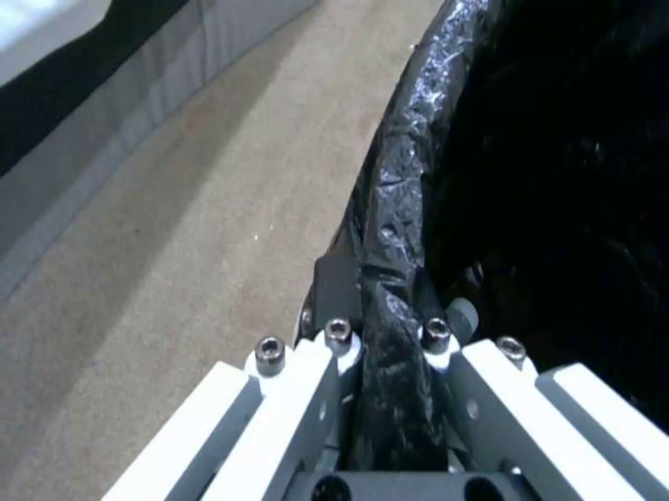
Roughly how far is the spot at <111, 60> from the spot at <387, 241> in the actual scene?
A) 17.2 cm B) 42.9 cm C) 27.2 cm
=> B)
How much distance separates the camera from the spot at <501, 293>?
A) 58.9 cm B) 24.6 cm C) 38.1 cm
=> B)
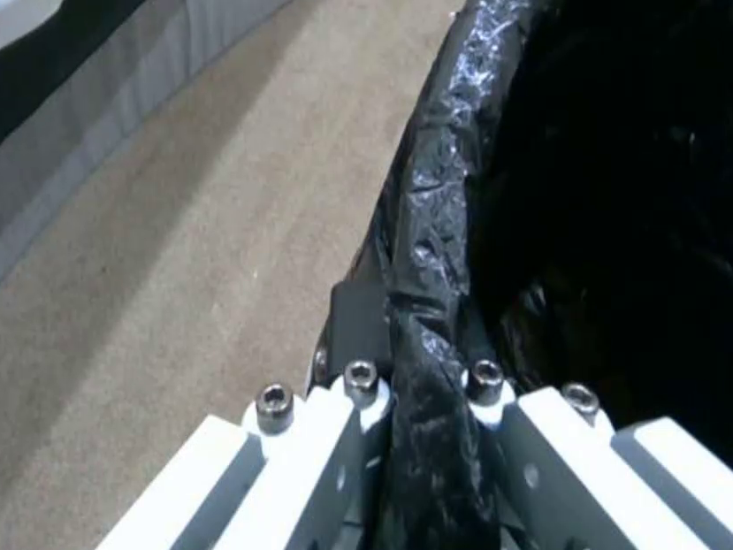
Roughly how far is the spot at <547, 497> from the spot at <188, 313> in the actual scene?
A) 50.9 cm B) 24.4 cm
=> A)
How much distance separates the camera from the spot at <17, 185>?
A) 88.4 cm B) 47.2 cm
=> B)
